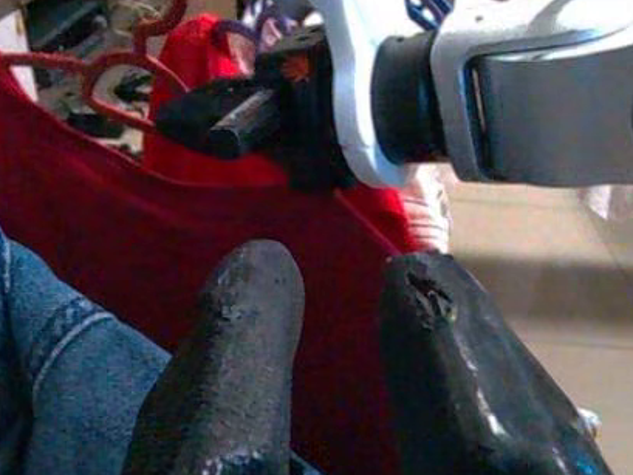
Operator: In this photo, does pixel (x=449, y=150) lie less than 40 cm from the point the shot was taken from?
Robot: Yes
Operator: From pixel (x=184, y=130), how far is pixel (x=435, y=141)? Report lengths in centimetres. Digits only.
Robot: 8.4
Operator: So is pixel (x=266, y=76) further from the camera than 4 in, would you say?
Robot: Yes
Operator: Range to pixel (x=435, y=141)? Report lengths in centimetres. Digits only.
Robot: 21.3
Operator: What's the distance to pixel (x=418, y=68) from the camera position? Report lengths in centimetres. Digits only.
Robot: 20.6
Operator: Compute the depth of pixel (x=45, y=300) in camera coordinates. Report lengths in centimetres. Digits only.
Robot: 17.7
